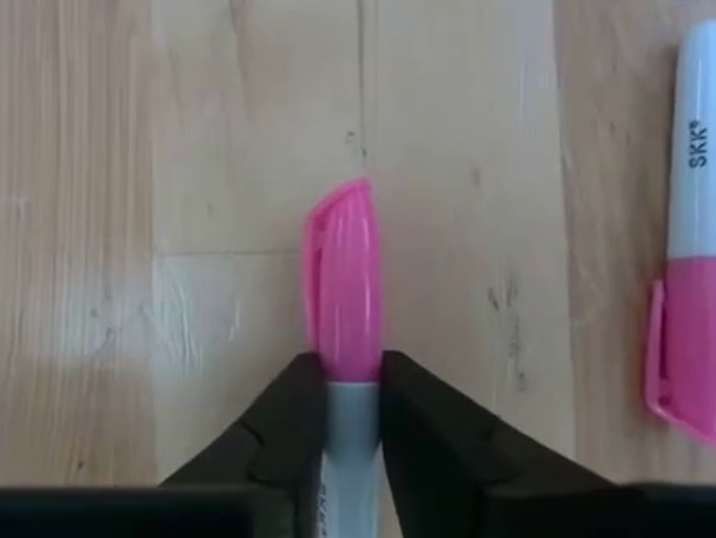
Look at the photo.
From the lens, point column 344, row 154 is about 0.106 meters away.
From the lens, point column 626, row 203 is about 0.115 meters away.
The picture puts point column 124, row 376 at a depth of 0.097 meters.
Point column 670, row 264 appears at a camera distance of 0.113 meters.
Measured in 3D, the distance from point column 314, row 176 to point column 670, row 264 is 0.073 meters.
